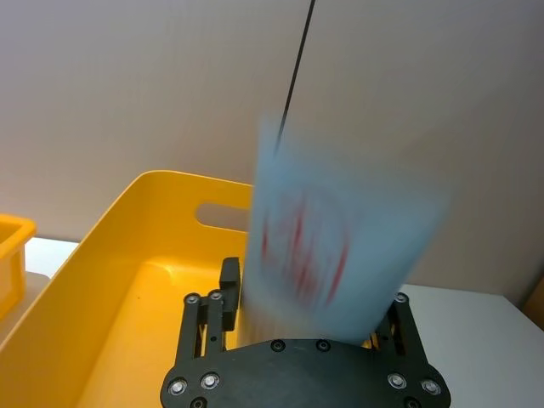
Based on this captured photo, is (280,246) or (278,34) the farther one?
(278,34)

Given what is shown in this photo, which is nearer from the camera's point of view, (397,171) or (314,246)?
(314,246)

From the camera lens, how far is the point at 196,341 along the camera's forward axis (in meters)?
0.130

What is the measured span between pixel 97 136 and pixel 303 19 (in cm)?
24.8

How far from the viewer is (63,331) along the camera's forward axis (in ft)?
0.652

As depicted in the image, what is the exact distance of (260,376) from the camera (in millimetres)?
109

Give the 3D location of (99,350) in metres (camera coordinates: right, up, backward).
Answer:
(-0.143, -0.120, -0.271)

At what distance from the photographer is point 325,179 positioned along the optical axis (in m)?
0.110

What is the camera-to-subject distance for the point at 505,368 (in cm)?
38.8

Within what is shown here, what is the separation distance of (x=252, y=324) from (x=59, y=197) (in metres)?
0.339

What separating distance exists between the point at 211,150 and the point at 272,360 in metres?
0.297

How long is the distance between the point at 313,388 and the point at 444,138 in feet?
1.279

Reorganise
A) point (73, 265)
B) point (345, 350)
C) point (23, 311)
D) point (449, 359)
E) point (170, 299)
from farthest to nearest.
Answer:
point (449, 359), point (170, 299), point (23, 311), point (73, 265), point (345, 350)

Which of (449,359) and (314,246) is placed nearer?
(314,246)

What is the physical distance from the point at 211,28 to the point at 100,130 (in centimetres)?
15.8

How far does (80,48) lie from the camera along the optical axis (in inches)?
12.60

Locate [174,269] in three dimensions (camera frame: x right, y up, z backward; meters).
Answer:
(-0.117, -0.077, -0.394)

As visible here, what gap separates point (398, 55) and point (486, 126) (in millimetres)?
151

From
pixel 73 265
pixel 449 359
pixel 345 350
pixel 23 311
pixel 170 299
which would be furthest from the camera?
pixel 449 359

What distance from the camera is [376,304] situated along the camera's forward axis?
123mm

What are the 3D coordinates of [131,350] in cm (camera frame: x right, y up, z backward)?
(-12.4, -12.8, -28.9)

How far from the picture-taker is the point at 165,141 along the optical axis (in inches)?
14.51

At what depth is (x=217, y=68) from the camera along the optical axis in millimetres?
344
